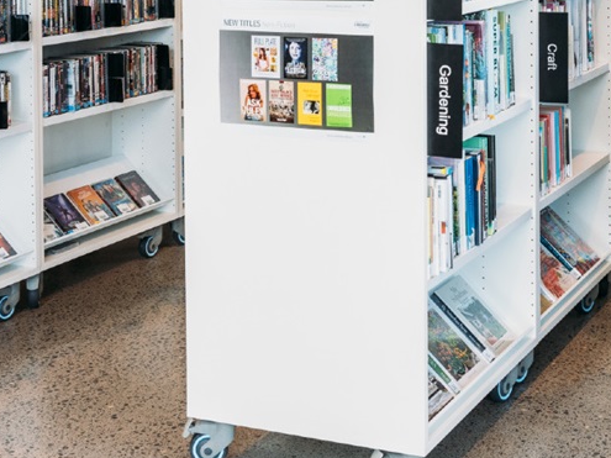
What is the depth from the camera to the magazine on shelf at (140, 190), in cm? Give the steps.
Edges: (124, 172), (151, 205)
Actual size across the line of sight ~ 18.3 cm
Size in pixels = sqrt((151 - 124)**2 + (205 - 172)**2) = 43 px
Focal length ~ 1310 px
Depth = focal length * actual size / size in pixels = 1310 * 18.3 / 43 = 557.5 cm
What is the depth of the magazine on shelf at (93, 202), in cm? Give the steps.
Edges: (76, 188), (104, 221)
Actual size across the line of sight ~ 18.1 cm
Size in pixels = sqrt((104 - 76)**2 + (221 - 188)**2) = 43 px
Depth = focal length * actual size / size in pixels = 1310 * 18.1 / 43 = 551.4 cm
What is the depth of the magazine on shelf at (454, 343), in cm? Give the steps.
Edges: (429, 301), (482, 361)
Actual size across the line of sight ~ 22.1 cm
Size in pixels = sqrt((482 - 429)**2 + (361 - 301)**2) = 80 px
Depth = focal length * actual size / size in pixels = 1310 * 22.1 / 80 = 361.9 cm
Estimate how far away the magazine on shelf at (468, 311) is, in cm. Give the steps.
Edges: (443, 282), (502, 352)
Actual size across the line of sight ~ 27.3 cm
Size in pixels = sqrt((502 - 443)**2 + (352 - 282)**2) = 92 px
Depth = focal length * actual size / size in pixels = 1310 * 27.3 / 92 = 388.7 cm
